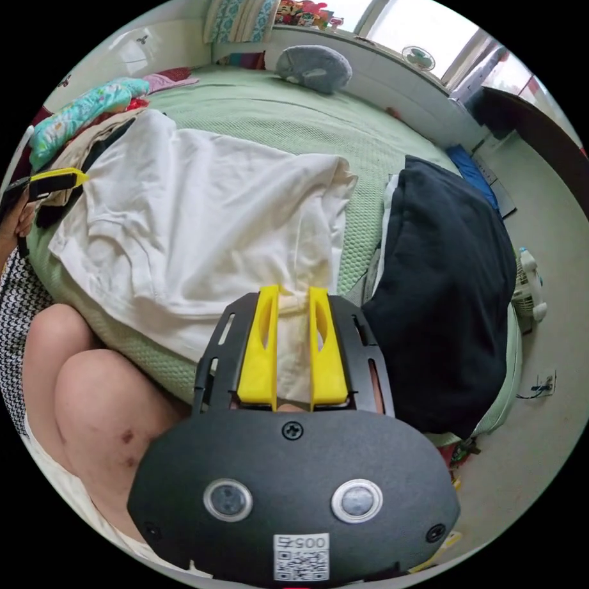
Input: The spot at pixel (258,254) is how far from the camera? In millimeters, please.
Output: ~198 millimeters
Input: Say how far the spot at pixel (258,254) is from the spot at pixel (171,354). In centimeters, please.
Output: ~15.3 centimeters
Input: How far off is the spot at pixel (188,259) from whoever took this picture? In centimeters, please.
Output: ~18.5 centimeters
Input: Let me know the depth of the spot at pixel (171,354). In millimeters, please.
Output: ~168 millimeters
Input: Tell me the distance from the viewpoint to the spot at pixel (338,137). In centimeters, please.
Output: ~34.8 centimeters
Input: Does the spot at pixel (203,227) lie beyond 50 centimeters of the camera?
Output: No
